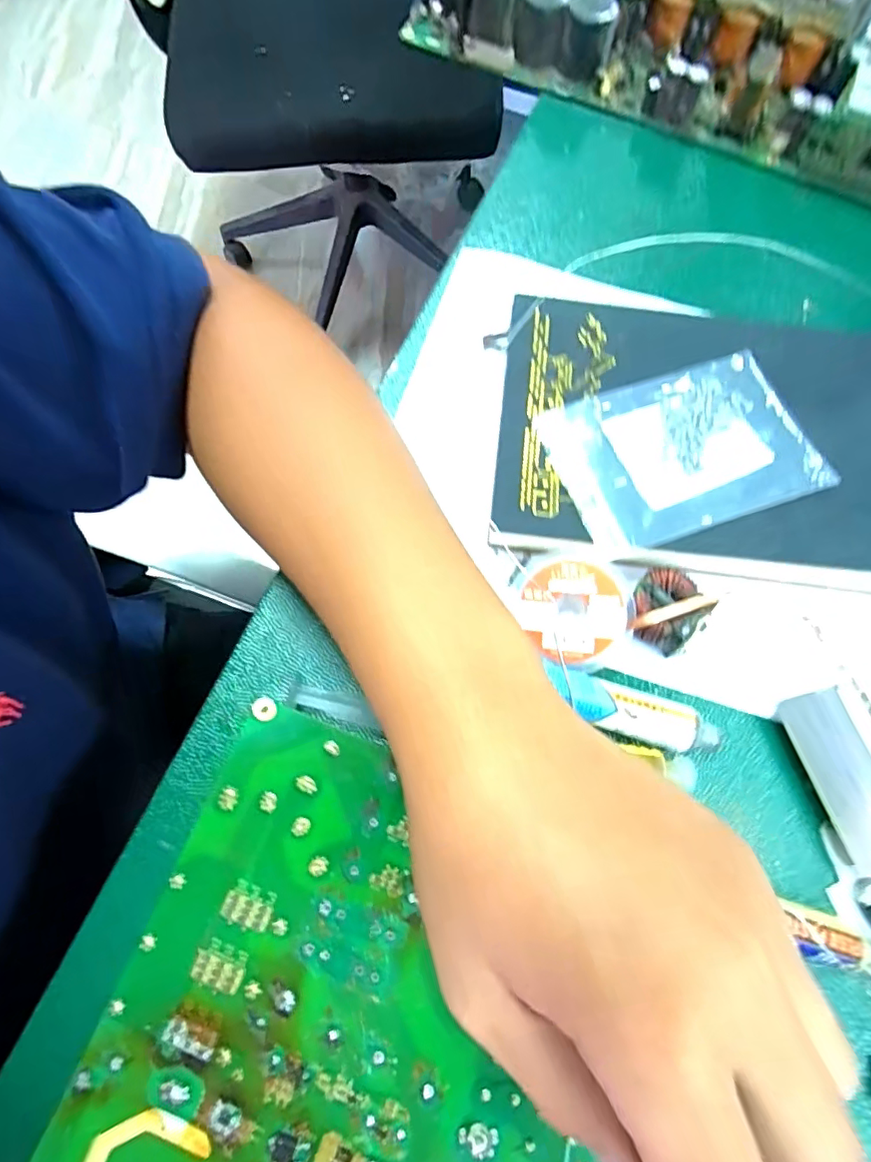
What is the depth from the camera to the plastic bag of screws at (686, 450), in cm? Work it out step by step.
Edges: (565, 491), (790, 415)
Physical span across the line of sight ≈ 11.2 cm
Span in the image = sqrt((790 - 565)^2 + (491 - 415)^2) = 237 px
Focal length ≈ 540 px
Distance from the camera = focal length * physical span / span in the image = 540 * 11.2 / 237 = 25.5 cm
